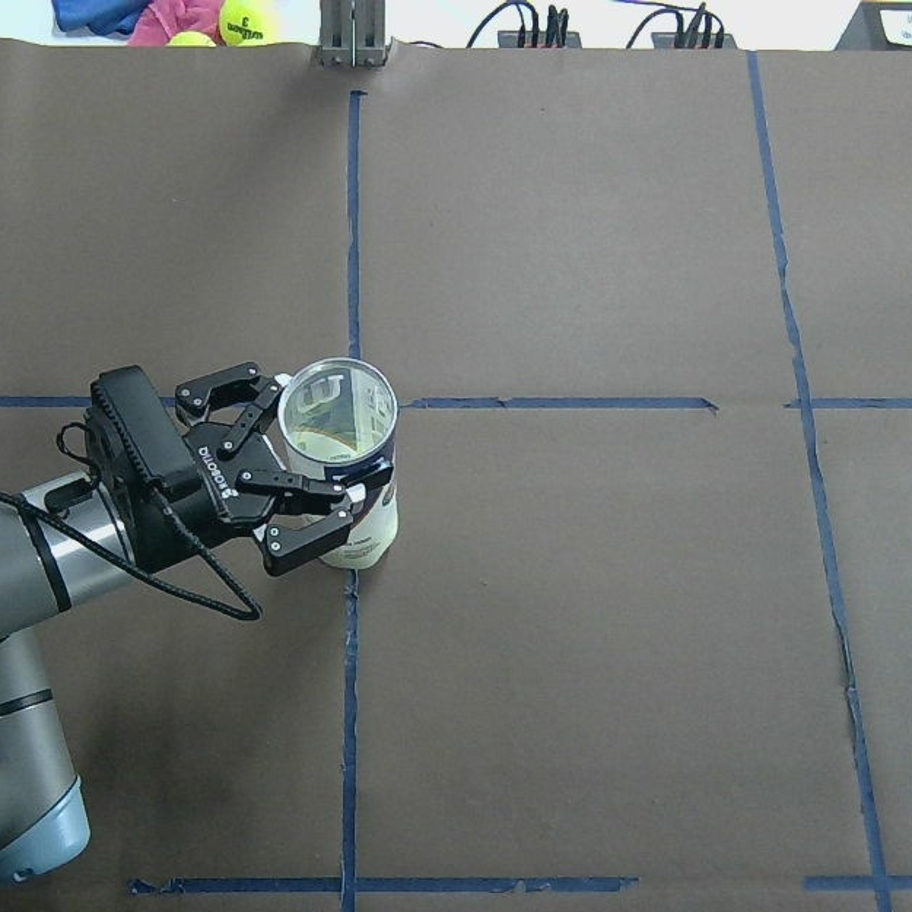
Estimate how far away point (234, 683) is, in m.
0.812
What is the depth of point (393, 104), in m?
1.021
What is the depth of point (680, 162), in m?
0.989
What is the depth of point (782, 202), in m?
0.976
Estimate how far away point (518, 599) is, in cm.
83.5
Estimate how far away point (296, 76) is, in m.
1.025
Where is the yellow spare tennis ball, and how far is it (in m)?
(241, 22), 1.118 m
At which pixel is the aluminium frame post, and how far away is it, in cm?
(350, 31), 98.9 cm
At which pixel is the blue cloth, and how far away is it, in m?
(104, 18), 1.175 m
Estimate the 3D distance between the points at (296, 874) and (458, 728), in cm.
16.4
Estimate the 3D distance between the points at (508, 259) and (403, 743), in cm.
45.8
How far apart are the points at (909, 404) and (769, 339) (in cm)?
13.2
